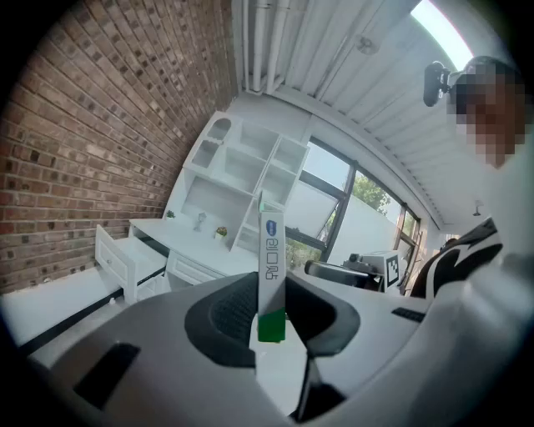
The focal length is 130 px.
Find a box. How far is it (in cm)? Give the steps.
Location: (270, 263)
Edge pixels: (259, 274), (285, 274)
Size in the image = 285 - 259 = 26 px
Physical size ~ 2.1 cm
Depth = focal length * physical size / size in the image = 130 * 2.1 / 26 = 10.5 cm
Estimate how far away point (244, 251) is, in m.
1.166
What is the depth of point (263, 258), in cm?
9.7
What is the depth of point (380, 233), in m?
1.926
